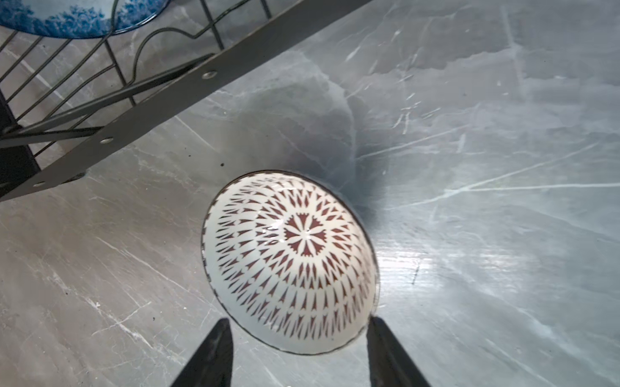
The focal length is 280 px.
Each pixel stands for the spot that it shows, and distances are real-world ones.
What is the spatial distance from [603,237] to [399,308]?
5.09 inches

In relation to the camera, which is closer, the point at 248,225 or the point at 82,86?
the point at 248,225

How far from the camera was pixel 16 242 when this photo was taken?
364 millimetres

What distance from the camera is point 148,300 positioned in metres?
0.315

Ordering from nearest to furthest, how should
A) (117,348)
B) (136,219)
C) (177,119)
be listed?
(177,119), (136,219), (117,348)

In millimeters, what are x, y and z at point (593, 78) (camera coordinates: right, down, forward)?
(149, -57, 151)

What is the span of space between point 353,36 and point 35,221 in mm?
415

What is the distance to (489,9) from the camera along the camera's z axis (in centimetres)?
15.3

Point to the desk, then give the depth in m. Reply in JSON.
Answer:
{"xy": [519, 188], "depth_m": 0.177}

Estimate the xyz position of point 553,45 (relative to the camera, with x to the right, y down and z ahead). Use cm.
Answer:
(12.9, -7.4, 15.1)

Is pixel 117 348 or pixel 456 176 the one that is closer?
pixel 456 176

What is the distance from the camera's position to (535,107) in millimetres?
162

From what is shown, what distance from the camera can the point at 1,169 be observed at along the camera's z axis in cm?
24.6

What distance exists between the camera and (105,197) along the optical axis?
0.946ft

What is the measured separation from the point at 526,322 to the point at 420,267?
2.84 inches

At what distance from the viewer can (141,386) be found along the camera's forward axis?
0.370 meters

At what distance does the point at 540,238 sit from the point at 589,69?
0.304 ft

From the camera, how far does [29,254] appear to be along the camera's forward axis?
36.2 cm
